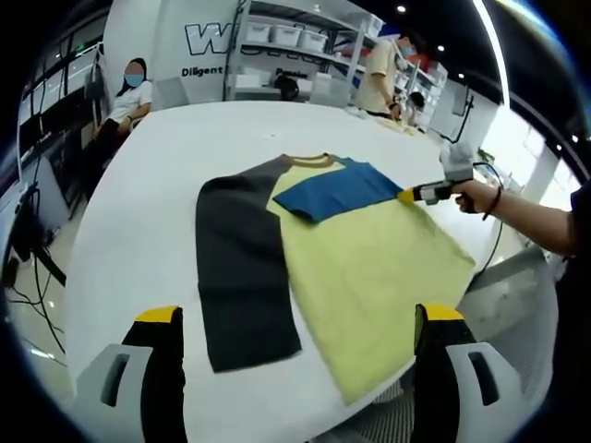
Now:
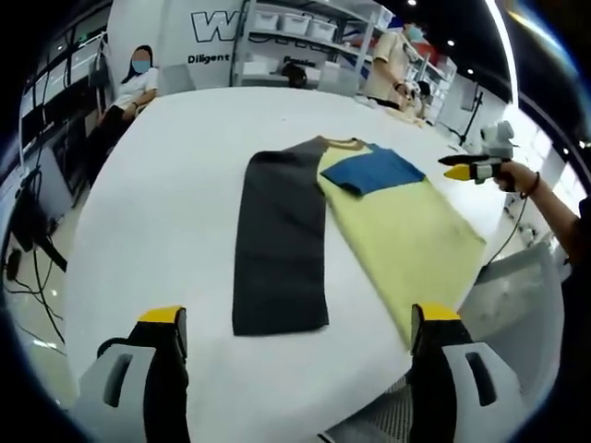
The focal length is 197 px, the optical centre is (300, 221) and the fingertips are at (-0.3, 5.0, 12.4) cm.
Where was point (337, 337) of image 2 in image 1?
[311, 362]
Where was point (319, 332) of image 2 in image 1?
[293, 358]
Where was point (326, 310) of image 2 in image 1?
[297, 336]
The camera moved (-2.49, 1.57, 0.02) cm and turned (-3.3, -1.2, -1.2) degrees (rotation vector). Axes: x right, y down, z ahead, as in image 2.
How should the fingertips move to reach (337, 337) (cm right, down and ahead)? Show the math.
In image 1: (311, 362)
Lens distortion: too large to triangulate
Estimated depth: about 16.2 cm
Right of the camera: about 3.6 cm
Down from the camera: about 11.1 cm
From the fingertips = (right, down, depth) - fingertips = (3.6, 11.1, 16.2) - (-0.3, 5.0, 12.4) = (3.9, 6.1, 3.8) cm
Between the fingers? no
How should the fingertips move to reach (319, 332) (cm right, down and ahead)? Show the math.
In image 1: (293, 358)
Lens distortion: too large to triangulate
Estimated depth: about 16.3 cm
Right of the camera: about 1.8 cm
Down from the camera: about 10.5 cm
From the fingertips = (right, down, depth) - fingertips = (1.8, 10.5, 16.3) - (-0.3, 5.0, 12.4) = (2.1, 5.5, 3.9) cm
Between the fingers? no
